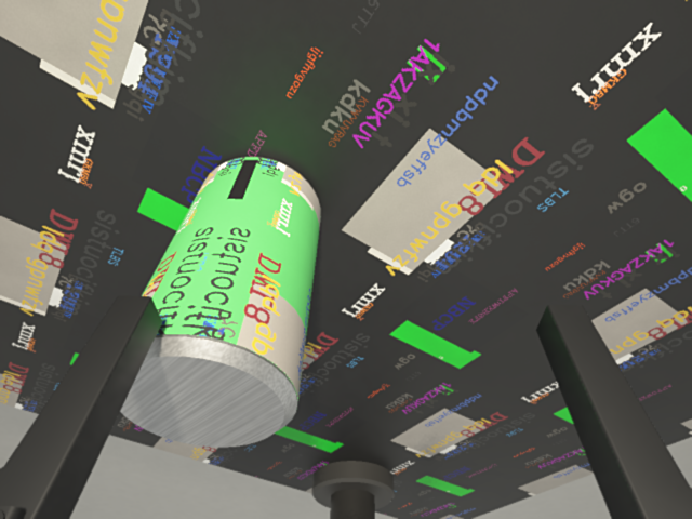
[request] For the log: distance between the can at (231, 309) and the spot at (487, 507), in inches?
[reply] Straight line: 20.6 inches.
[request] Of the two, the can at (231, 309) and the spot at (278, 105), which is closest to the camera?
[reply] The can at (231, 309) is closer to the camera.
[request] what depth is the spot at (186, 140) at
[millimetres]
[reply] Around 210 millimetres.
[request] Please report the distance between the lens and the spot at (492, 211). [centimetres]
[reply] I'd estimate 23.3 centimetres.
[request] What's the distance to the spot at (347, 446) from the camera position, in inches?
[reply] It's about 16.6 inches away.
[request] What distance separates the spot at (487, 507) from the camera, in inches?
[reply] Estimated at 20.4 inches.
